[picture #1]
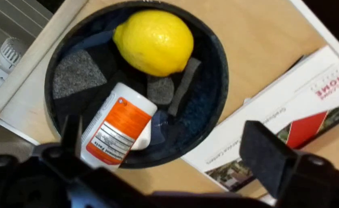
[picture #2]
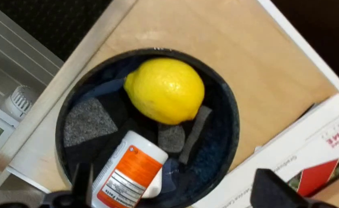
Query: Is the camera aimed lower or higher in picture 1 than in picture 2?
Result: lower
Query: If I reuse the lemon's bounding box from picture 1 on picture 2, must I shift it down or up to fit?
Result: down
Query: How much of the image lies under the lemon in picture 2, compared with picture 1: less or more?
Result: less
